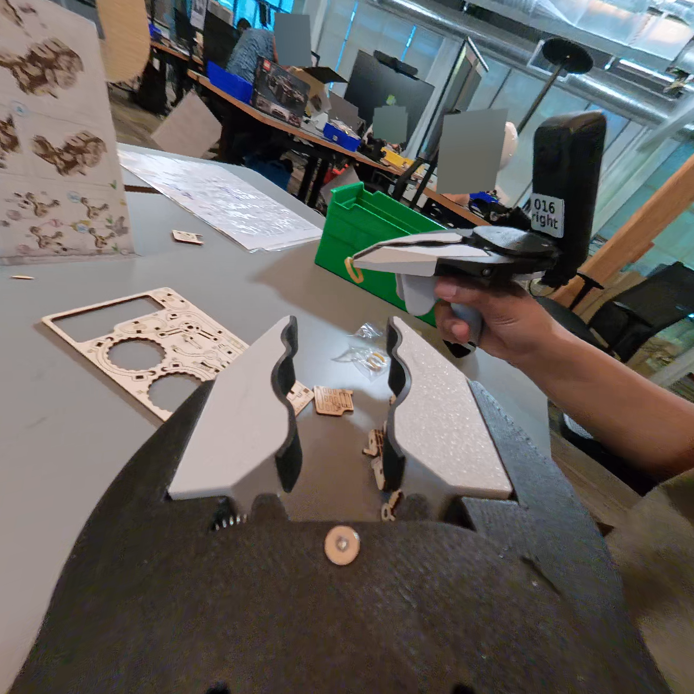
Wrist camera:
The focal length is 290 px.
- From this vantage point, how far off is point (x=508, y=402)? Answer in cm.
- 36.9 centimeters
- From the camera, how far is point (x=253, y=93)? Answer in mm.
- 1874 millimeters
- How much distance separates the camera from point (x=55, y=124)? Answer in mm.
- 207 millimeters
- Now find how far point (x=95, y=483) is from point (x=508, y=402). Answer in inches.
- 15.6 inches
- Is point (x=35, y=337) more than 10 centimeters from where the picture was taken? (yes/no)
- yes
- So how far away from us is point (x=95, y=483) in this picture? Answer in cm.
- 14.0 centimeters
